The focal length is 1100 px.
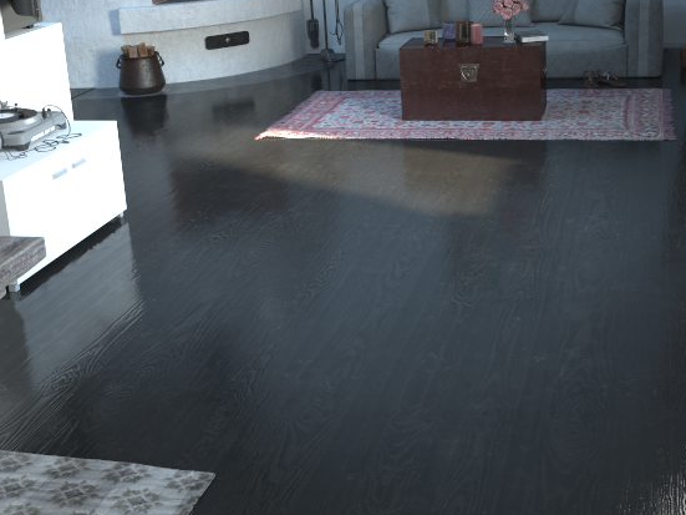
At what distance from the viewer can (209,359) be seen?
159 inches

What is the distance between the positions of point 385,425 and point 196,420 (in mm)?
614

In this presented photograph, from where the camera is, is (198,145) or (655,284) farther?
(198,145)

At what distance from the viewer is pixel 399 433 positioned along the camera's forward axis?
3.45 metres

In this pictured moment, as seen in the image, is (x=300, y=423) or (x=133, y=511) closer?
(x=133, y=511)

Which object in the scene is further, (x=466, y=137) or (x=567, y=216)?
(x=466, y=137)

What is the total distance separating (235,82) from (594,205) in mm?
4338

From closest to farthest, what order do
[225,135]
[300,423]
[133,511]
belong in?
1. [133,511]
2. [300,423]
3. [225,135]

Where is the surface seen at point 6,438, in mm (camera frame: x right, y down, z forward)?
(-1075, 575, 3563)

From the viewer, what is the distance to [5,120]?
514cm

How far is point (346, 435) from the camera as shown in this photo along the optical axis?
346 cm

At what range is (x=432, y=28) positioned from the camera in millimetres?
8826

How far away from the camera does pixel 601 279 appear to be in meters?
4.53

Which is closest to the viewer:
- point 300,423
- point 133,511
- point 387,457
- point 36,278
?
point 133,511

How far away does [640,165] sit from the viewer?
6046 millimetres

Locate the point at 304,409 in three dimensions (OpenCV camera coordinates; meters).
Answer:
(-0.13, 0.49, 3.63)

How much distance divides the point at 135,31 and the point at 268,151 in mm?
2713

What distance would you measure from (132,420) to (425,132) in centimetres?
381

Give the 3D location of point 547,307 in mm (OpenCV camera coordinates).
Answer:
(786, 189, 4300)

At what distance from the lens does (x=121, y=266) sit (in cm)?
501

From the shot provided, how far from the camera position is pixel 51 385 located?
3.90 m

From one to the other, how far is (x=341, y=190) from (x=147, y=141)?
6.19 feet

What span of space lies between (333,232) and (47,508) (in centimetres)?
241
